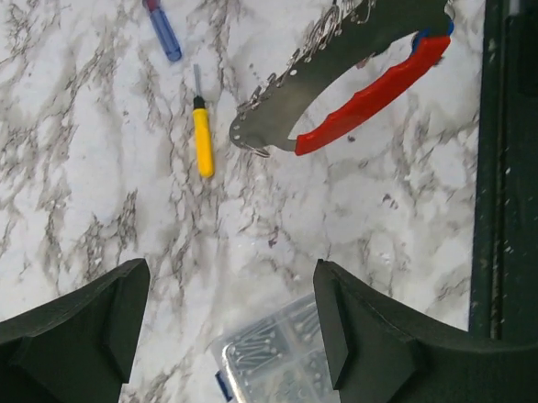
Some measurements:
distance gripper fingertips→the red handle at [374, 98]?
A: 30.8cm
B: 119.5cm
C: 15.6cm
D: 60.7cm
C
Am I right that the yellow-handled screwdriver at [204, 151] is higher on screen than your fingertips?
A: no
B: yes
B
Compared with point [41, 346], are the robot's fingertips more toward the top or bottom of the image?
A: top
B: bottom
A
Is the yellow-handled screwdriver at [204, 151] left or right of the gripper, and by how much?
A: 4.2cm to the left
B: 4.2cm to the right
A
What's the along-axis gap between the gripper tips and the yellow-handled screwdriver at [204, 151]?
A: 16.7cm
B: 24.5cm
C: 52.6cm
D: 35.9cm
B
